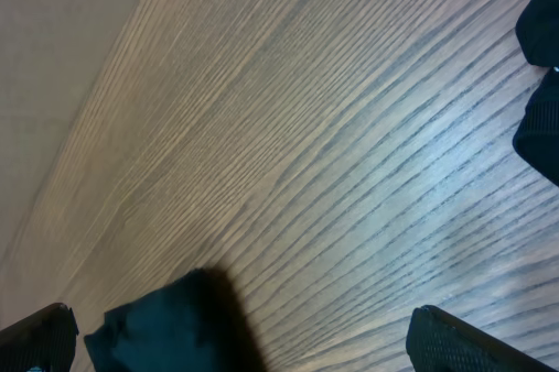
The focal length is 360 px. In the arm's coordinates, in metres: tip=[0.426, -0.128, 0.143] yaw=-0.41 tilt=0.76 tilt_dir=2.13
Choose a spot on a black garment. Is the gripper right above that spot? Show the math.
Black garment: at (557, 26)
Going straight down, the gripper lands at: (398, 245)
Offset right in the picture ≈ 0.069 m
Offset up in the picture ≈ 0.107 m
Picture right, in the arm's axes = (cos(yaw), sin(yaw)) = (cos(-0.41), sin(-0.41)) = (0.917, -0.399)
Picture up, in the arm's axes = (-sin(yaw), cos(yaw)) = (0.399, 0.917)
Move = offset right × picture right + offset up × picture up = 0.069 × (0.917, -0.399) + 0.107 × (0.399, 0.917) = (0.106, 0.071) m
Target = tip + move = (0.426, -0.128) + (0.106, 0.071) = (0.532, -0.057) m
Distance to move = √(0.106² + 0.071²) = 0.128 m
Lined up (within 0.02 m)? 0.128 ≥ 0.02, so no
